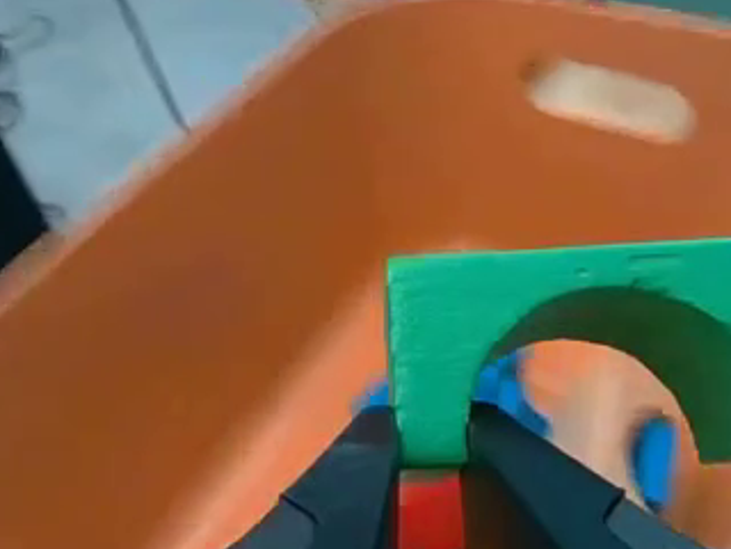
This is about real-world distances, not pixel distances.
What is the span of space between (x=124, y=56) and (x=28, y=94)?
314 mm

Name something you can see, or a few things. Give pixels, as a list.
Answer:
- green arch block [604,348]

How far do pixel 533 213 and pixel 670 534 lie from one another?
24.8cm

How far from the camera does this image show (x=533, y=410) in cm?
27.9

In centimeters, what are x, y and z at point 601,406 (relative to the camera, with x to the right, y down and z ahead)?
(7.7, 4.3, 23.9)

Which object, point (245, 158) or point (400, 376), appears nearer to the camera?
point (400, 376)

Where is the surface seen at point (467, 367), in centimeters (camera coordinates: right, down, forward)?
(1.4, 1.3, 10.0)

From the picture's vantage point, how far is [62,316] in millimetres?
219

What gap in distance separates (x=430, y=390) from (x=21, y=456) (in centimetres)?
16.7

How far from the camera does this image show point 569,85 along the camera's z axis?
1.442 ft

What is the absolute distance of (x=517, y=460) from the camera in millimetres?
83

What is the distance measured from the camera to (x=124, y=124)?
205.6cm

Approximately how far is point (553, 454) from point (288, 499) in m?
0.032

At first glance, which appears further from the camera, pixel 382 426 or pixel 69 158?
pixel 69 158

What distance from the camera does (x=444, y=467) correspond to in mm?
96

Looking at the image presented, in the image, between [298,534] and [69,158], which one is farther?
[69,158]

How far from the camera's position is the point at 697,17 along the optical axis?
1.398 feet

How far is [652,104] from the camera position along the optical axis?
1.369 feet
